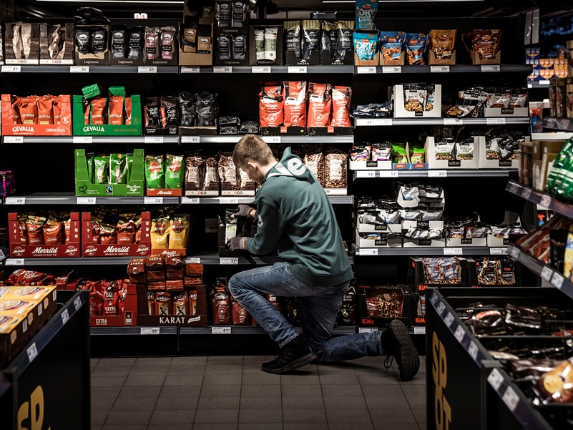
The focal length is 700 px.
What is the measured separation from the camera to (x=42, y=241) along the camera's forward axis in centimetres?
513

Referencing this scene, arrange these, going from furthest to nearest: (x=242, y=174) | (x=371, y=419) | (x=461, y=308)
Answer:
(x=242, y=174)
(x=371, y=419)
(x=461, y=308)

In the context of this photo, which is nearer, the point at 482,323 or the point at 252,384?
the point at 482,323

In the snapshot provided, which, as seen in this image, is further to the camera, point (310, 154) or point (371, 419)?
point (310, 154)

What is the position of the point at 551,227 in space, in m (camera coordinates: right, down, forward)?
(1.19, 0.06, 3.14)

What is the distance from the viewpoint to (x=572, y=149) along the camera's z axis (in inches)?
110

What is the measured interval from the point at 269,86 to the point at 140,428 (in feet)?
8.41

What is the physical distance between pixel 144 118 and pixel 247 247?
1285mm

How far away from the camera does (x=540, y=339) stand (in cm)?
275

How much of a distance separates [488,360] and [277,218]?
222cm

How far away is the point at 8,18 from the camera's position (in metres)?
5.09

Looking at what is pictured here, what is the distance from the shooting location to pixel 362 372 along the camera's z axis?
4.84 metres

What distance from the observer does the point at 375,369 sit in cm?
489

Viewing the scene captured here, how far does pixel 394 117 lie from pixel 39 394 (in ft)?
10.8

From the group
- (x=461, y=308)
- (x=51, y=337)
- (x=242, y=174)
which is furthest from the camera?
(x=242, y=174)

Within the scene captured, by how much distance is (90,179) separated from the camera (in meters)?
5.08

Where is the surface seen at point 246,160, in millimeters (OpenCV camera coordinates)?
(-260, -353, 4508)

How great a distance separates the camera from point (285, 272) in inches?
179

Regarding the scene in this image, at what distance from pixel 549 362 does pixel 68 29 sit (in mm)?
3984

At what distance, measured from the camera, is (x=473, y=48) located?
200 inches

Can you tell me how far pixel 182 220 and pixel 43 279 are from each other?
3.67 ft

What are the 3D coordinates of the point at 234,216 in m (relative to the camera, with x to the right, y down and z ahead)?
(-0.38, 0.01, 5.08)
